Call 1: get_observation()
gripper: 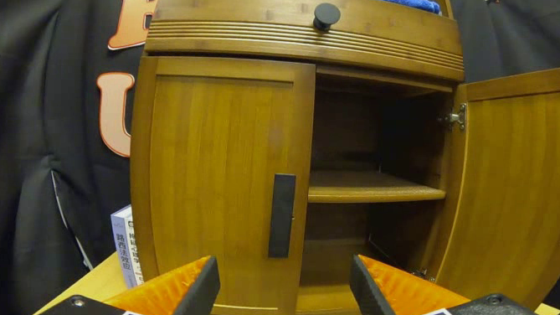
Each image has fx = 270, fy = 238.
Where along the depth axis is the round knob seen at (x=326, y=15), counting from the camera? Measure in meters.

0.325m.

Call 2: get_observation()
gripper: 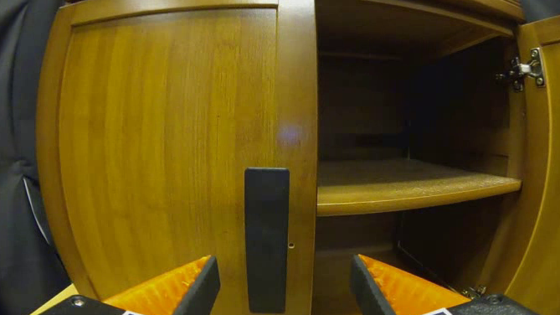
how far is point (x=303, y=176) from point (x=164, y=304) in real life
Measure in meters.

0.150m.

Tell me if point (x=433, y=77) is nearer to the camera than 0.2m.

No.

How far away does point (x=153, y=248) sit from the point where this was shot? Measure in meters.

0.218m.

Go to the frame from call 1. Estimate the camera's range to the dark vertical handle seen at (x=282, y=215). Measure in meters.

0.368m.

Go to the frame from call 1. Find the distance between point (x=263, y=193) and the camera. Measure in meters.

0.399m.

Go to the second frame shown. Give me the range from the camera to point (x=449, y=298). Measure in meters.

0.083m.

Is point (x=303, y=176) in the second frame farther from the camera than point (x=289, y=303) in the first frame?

No.

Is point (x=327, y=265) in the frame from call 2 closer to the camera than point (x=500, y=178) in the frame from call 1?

No.

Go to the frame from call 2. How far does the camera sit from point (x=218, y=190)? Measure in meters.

0.213m.

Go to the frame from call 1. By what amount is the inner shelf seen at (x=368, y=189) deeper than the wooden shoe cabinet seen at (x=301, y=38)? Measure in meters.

0.106m.

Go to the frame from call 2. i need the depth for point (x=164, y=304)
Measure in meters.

0.092m.

